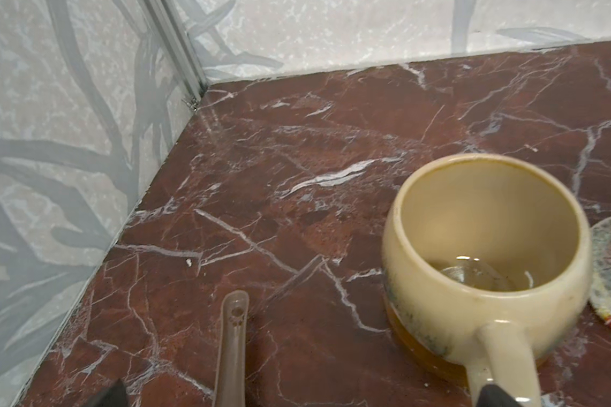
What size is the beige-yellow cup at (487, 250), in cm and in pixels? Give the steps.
Physical size ~ 12.1 cm
Endpoints: (460, 381), (508, 157)
Size in the image = sqrt((508 - 460)**2 + (381 - 157)**2) = 229 px
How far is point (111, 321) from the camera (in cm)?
31.3
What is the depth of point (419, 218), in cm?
21.7
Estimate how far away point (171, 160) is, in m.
0.443
